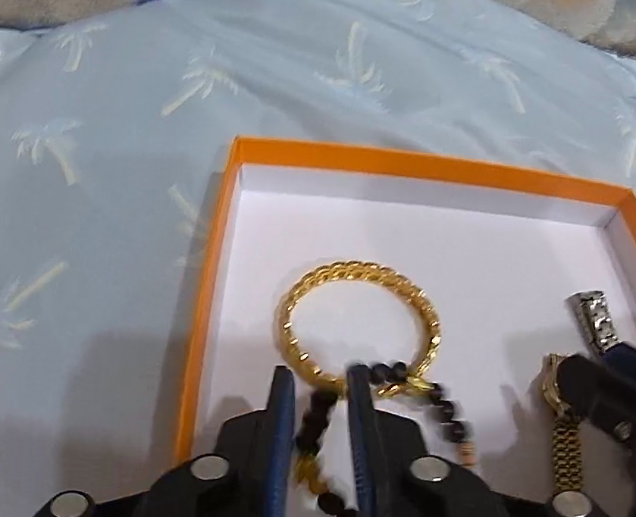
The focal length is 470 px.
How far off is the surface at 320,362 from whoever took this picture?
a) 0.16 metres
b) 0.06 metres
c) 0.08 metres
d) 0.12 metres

a

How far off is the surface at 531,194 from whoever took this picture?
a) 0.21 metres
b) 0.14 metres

a

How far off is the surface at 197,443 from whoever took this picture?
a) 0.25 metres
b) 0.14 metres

b

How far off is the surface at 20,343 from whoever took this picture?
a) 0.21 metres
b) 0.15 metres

b

